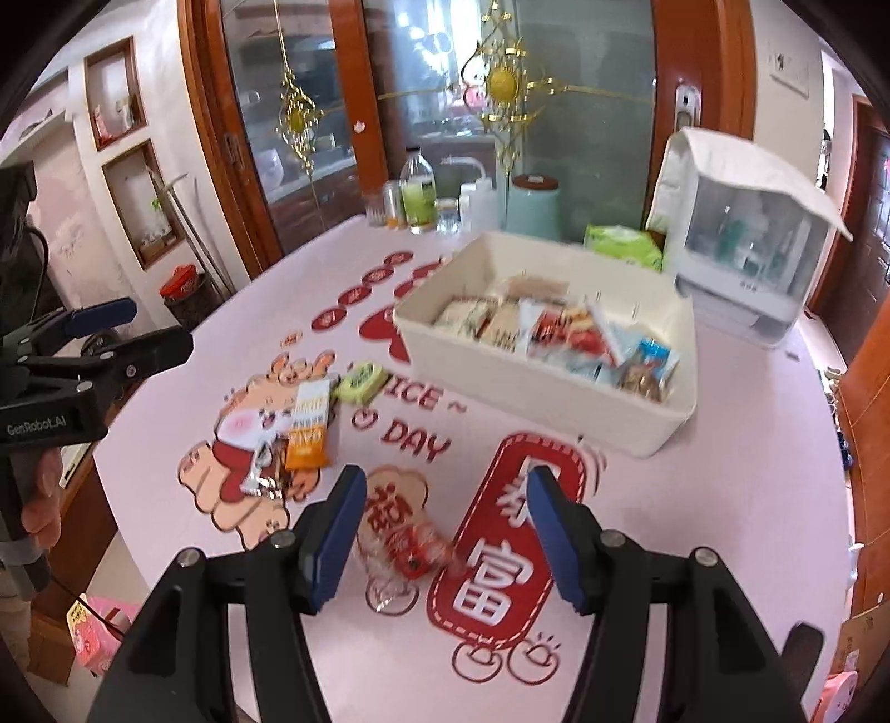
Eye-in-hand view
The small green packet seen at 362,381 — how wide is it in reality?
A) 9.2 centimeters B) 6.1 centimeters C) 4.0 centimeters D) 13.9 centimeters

B) 6.1 centimeters

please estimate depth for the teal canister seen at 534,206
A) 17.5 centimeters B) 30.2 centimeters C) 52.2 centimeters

C) 52.2 centimeters

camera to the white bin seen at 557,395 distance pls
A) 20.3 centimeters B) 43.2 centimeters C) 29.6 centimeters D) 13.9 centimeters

C) 29.6 centimeters

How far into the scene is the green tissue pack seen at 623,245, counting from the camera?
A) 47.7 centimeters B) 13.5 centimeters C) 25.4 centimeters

A) 47.7 centimeters

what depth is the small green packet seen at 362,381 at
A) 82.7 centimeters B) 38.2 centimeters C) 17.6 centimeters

B) 38.2 centimeters

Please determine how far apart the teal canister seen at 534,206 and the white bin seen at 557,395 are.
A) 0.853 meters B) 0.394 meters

B) 0.394 meters

